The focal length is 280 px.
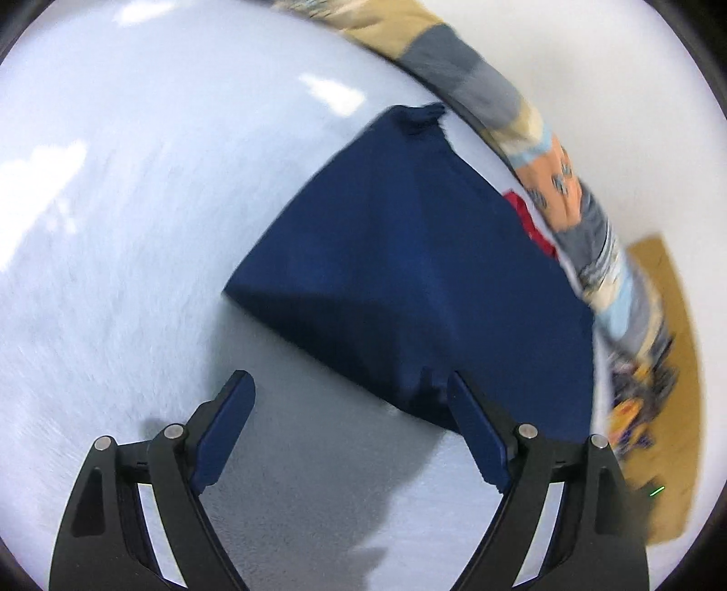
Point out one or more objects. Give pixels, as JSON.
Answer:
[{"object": "pale blue bed sheet", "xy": [114, 227]}]

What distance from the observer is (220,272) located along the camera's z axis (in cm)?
13.1

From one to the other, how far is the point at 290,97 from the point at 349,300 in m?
0.20

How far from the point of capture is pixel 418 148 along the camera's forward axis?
22.8 cm

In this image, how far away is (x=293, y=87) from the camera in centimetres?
21.0

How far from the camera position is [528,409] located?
0.648 feet

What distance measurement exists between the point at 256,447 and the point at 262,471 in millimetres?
13

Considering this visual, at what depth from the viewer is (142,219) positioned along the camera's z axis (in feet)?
0.38

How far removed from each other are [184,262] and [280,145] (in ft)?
0.37

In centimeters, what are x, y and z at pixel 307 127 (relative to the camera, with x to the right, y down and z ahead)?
(-3.5, -14.0, 19.8)

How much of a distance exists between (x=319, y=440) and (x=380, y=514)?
0.214ft

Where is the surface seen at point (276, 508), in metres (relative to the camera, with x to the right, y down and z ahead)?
(-0.036, 0.104, 0.105)

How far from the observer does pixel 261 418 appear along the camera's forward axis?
0.12 m

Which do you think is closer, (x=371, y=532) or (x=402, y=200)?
(x=371, y=532)

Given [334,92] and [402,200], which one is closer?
[402,200]

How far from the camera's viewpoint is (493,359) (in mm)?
192

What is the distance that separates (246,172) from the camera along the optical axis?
0.513 ft

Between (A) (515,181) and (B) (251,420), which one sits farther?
(A) (515,181)
